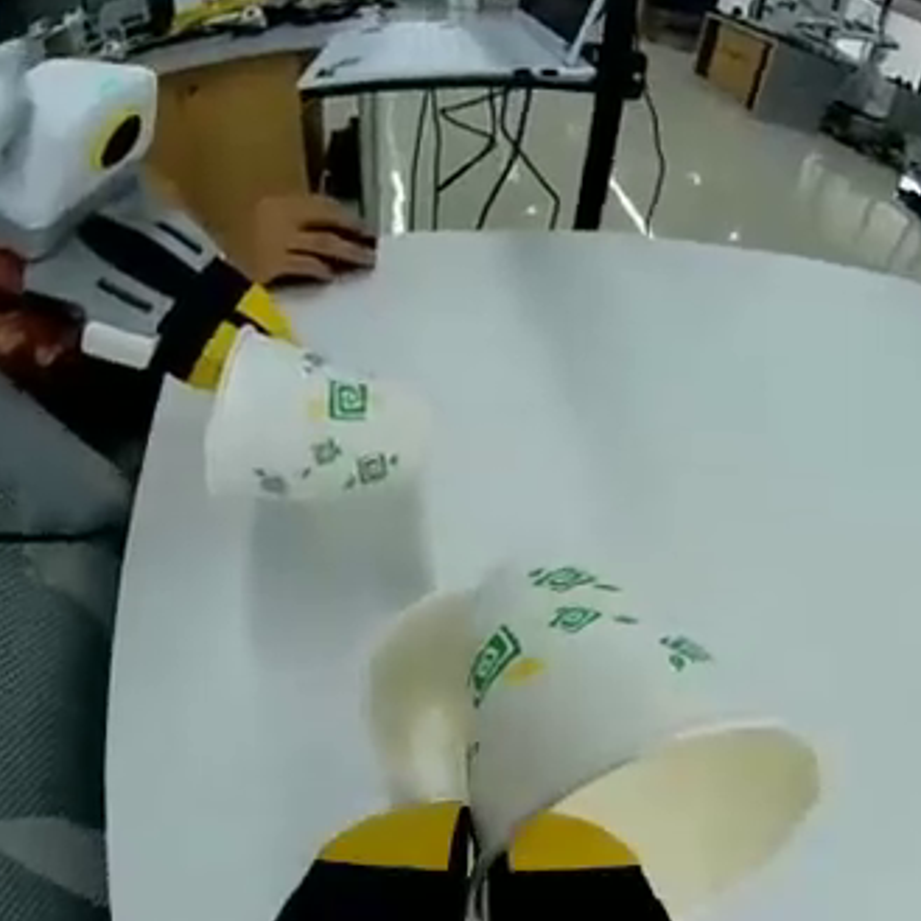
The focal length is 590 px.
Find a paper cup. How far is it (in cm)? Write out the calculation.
Location: (306, 429)
Edges: (300, 499), (335, 366)
Apparent size = √((335 − 300)² + (499 − 366)²) = 138 px
Real size ≈ 5.2 cm
Distance = focal length × real size ÷ apparent size = 590 × 5.2 ÷ 138 = 22.2 cm
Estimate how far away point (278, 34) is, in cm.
121.3
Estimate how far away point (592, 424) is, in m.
0.374
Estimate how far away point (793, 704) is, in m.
0.276
